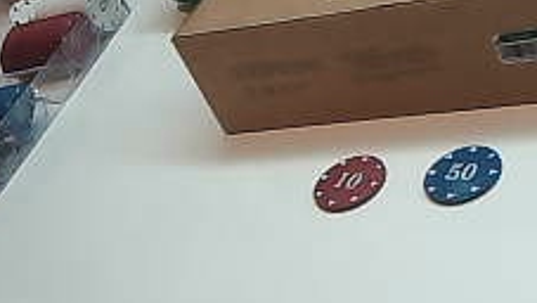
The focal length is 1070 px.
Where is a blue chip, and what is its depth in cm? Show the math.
Location: (469, 171)
Opposite edges: (426, 193), (500, 156)
Size in the image = √((500 − 426)² + (193 − 156)²) = 83 px
Real size ≈ 3.9 cm
Depth = focal length × real size / size in the image = 1070 × 3.9 / 83 = 50.3 cm
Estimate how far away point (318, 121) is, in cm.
58.0
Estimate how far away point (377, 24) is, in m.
0.523
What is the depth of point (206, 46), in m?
0.569
